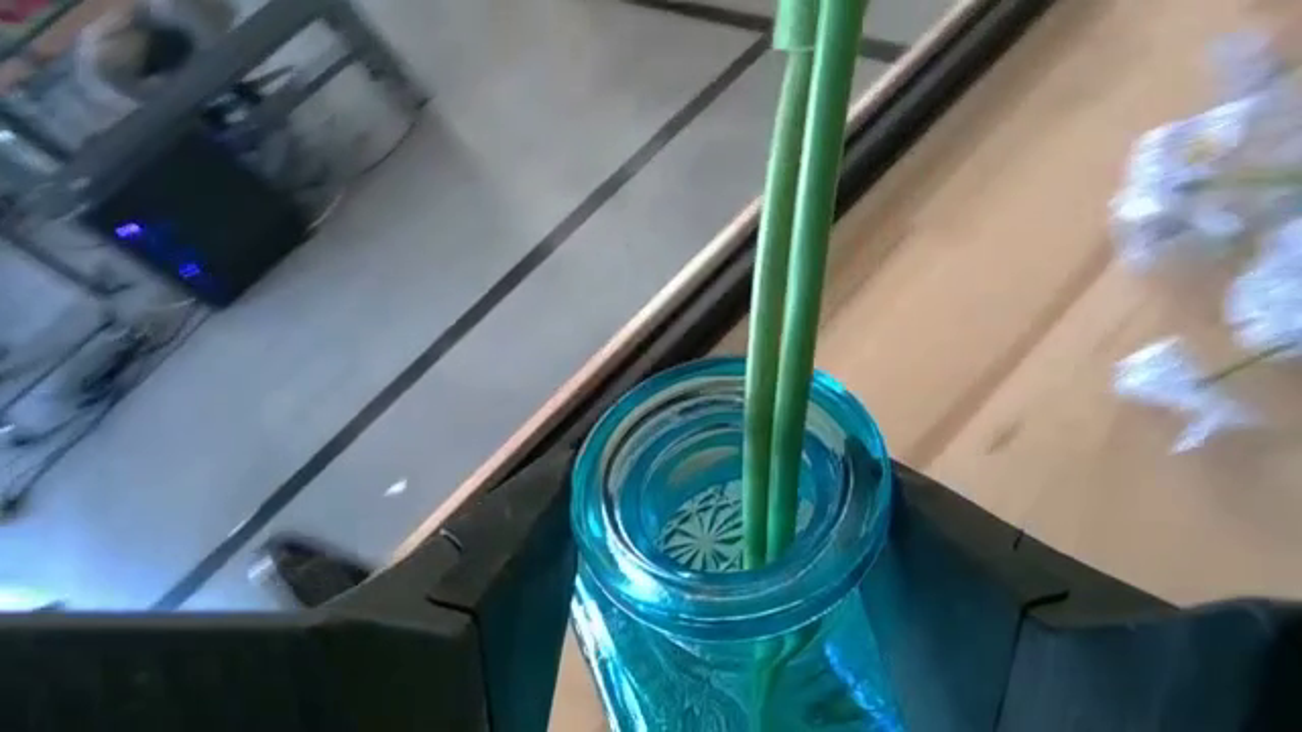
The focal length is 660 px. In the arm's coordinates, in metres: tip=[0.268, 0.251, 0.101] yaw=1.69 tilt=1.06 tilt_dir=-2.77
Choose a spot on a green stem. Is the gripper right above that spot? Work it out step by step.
Green stem: at (798, 362)
Going straight down, the gripper lands at: (716, 486)
Gap right in the image: about 0.021 m
Gap up in the image: about 0.000 m
Image right, in the arm's axes = (cos(yaw), sin(yaw)) = (cos(1.69), sin(1.69)) = (-0.119, 0.993)
Image up, in the arm's axes = (-sin(yaw), cos(yaw)) = (-0.993, -0.119)
Move = gap right * image right + gap up * image up = 0.021 * (-0.119, 0.993) + 0.000 * (-0.993, -0.119) = (-0.002, 0.021) m
Goal = tip + move = (0.268, 0.251) + (-0.002, 0.021) = (0.266, 0.272) m
Length of the move = sqrt((-0.002)^2 + 0.021^2) = 0.021 m
Lined up (within 0.02 m)? 0.021 >= 0.02, so no
